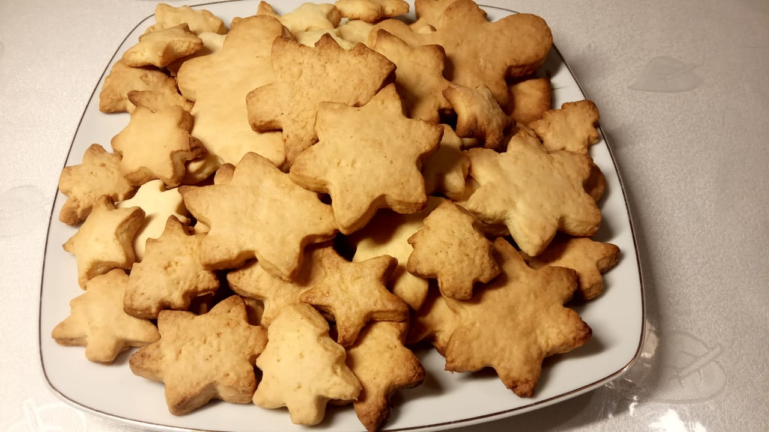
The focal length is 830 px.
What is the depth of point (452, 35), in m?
0.470
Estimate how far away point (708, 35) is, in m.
0.597
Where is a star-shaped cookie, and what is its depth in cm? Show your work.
Position in the image: (516, 323)
Edge pixels: (452, 371), (573, 270)
Apparent size = sqrt((573 - 452)^2 + (371 - 270)^2) = 158 px
Actual size: about 7.5 cm
Distance from the camera = focal length * actual size / apparent size = 830 * 7.5 / 158 = 39.4 cm
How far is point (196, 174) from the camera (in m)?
0.440
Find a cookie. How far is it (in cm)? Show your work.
Position in the image: (229, 95)
Edge pixels: (205, 178), (249, 17)
Apparent size = sqrt((249 - 205)^2 + (178 - 17)^2) = 167 px
Actual size: about 9.1 cm
Distance from the camera = focal length * actual size / apparent size = 830 * 9.1 / 167 = 45.2 cm
